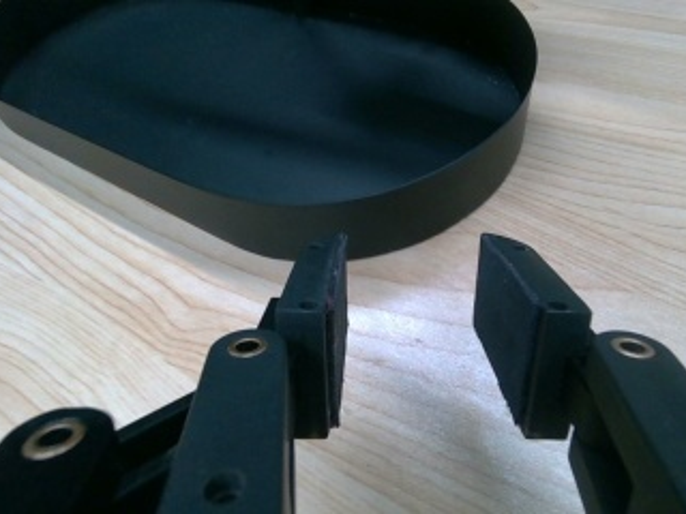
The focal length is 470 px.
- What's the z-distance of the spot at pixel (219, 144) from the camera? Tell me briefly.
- The estimated depth of the spot at pixel (219, 144) from the camera is 8.2 inches.
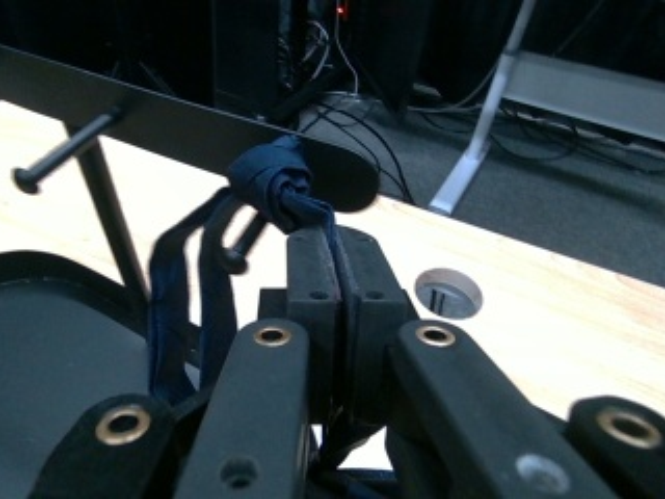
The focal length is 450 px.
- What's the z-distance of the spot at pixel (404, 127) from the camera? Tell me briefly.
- The estimated depth of the spot at pixel (404, 127) from the camera is 69.4 inches.
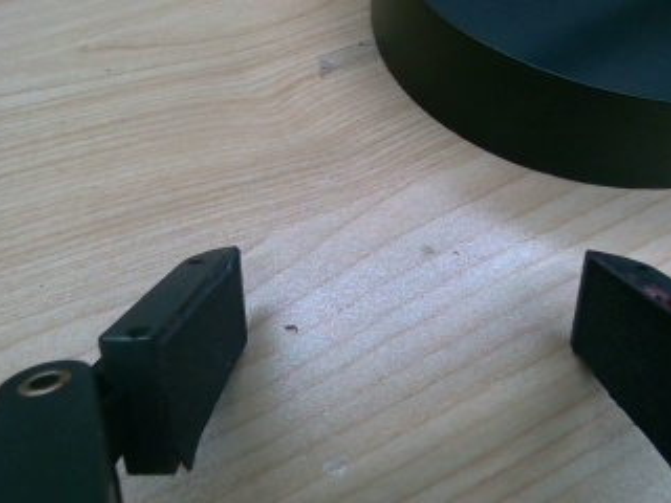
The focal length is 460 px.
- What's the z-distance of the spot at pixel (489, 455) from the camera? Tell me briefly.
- The estimated depth of the spot at pixel (489, 455) from the camera is 3.8 inches.
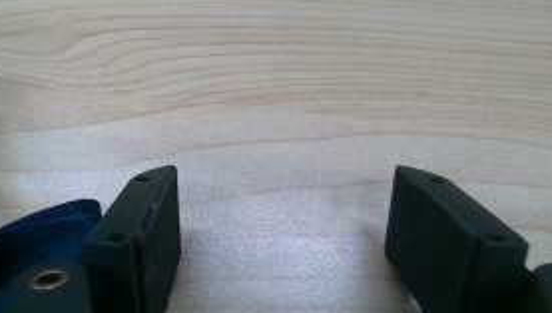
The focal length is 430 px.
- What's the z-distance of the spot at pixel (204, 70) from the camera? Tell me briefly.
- The estimated depth of the spot at pixel (204, 70) from the camera is 5.5 inches.
